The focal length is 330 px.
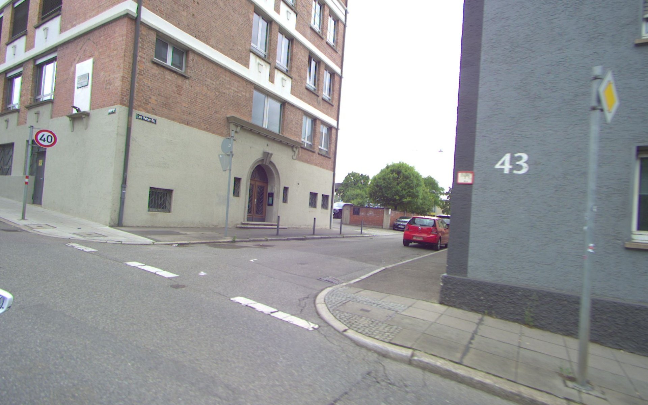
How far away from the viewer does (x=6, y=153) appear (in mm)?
17080

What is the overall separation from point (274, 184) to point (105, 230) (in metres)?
9.34

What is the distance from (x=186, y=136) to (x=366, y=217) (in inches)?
826

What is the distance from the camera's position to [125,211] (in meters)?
11.7

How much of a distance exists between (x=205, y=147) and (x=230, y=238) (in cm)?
452

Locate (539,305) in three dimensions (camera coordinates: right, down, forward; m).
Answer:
(3.10, 1.31, 4.81)

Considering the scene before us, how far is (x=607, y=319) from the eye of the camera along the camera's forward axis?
175 inches

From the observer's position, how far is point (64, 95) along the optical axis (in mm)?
13709

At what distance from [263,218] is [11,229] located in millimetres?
10787

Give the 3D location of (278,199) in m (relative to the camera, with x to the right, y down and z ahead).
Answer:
(-2.63, -0.68, 18.81)

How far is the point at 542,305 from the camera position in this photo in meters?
4.81

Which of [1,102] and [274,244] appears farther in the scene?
[1,102]

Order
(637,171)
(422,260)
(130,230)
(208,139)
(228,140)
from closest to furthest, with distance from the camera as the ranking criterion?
(637,171) < (422,260) < (130,230) < (228,140) < (208,139)

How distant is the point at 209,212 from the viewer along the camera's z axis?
48.3 ft

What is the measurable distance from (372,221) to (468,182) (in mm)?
26598

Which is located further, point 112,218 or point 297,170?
point 297,170

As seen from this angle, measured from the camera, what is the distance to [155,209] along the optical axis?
14663mm

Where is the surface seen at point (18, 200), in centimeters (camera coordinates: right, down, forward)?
(-1448, -51, 1569)

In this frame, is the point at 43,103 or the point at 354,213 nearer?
the point at 43,103

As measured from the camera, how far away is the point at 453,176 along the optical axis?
5562 mm

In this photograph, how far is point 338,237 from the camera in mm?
18794

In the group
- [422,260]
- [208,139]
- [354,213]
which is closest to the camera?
[422,260]

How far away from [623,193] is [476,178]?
1.83 meters
